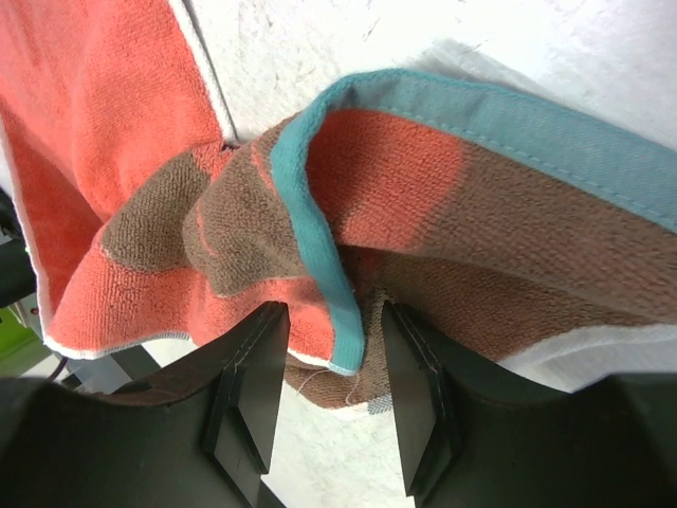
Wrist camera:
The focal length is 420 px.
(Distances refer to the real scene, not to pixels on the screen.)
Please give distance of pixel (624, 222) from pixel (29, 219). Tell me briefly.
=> Pixel (624, 222) and pixel (29, 219) sit about 33.3cm from each other.
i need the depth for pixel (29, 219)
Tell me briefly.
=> Pixel (29, 219) has a depth from the camera of 28.1cm.
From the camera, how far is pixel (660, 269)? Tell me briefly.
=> Measured from the camera, pixel (660, 269) is 9.0cm away.
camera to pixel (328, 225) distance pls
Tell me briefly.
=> Measured from the camera, pixel (328, 225) is 12.2cm away.
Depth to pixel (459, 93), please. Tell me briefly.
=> Pixel (459, 93) lies at roughly 10.2cm from the camera.
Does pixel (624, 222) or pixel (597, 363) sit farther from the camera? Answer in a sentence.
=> Given pixel (624, 222) and pixel (597, 363), the farther one from the lens is pixel (597, 363).
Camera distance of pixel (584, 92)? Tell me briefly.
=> The camera is separated from pixel (584, 92) by 9.2cm.
